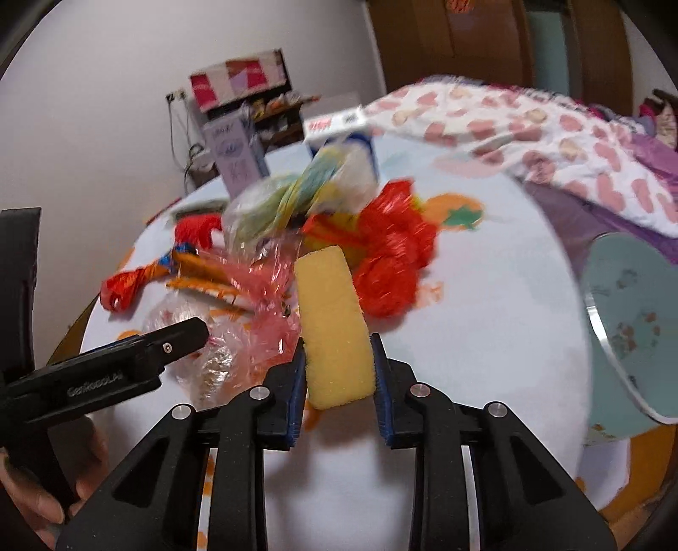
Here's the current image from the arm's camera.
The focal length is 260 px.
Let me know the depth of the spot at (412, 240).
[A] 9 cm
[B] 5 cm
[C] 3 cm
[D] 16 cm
D
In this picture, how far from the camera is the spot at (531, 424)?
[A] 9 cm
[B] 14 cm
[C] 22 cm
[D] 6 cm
A
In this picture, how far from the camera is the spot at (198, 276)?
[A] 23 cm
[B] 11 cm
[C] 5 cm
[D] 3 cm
A
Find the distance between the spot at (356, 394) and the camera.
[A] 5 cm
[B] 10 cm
B
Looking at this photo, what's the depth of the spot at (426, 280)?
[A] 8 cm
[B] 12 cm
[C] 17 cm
C
